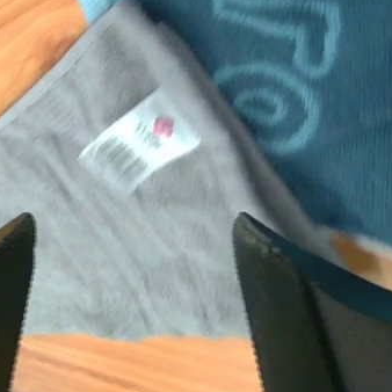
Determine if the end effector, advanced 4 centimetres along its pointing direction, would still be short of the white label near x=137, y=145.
yes
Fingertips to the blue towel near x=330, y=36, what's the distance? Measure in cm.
9.1 centimetres
